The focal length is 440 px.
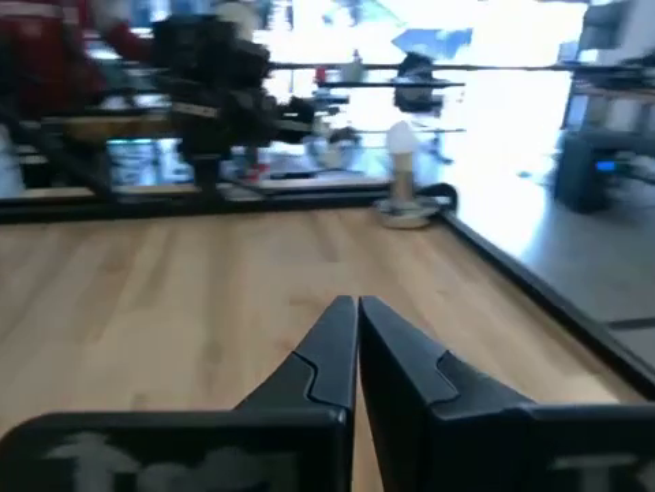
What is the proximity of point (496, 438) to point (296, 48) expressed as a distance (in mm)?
4673

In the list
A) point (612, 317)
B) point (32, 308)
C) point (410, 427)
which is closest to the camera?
point (410, 427)

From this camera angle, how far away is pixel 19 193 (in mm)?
735

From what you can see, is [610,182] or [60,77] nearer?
[60,77]

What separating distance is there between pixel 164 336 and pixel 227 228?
27.2 centimetres

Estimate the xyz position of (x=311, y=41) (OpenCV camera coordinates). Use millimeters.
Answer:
(-151, -1985, 4281)

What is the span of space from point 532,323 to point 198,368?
33.0 cm

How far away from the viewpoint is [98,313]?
0.455 metres

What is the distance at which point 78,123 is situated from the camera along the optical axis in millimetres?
1585

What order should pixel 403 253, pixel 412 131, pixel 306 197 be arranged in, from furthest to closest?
pixel 306 197, pixel 412 131, pixel 403 253

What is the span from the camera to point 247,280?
20.64 inches

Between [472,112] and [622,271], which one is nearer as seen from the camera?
[622,271]

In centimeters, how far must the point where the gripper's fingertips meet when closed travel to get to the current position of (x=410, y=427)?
4.3

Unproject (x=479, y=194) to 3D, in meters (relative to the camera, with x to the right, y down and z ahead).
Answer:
(1.214, -0.410, 3.546)

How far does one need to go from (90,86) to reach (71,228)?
4.527 ft

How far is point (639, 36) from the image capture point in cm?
329.4

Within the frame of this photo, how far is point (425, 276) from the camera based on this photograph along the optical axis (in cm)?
54.3

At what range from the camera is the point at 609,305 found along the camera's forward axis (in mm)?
2077

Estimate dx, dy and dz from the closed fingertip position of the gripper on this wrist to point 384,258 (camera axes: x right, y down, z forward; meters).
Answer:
(0.065, -0.001, 0.475)

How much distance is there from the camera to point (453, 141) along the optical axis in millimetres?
4891

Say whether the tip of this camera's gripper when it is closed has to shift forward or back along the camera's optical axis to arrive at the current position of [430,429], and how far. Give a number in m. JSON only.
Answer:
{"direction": "back", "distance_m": 0.050}

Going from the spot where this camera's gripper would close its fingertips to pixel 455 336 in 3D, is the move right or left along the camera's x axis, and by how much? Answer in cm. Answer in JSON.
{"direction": "right", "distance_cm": 11.4}

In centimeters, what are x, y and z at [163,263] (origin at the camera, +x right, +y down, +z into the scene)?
(-20.9, 2.1, 56.1)

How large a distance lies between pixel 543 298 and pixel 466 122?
469.6cm

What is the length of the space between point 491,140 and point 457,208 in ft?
14.424

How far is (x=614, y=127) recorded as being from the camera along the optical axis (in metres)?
3.356

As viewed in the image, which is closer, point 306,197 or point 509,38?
point 306,197
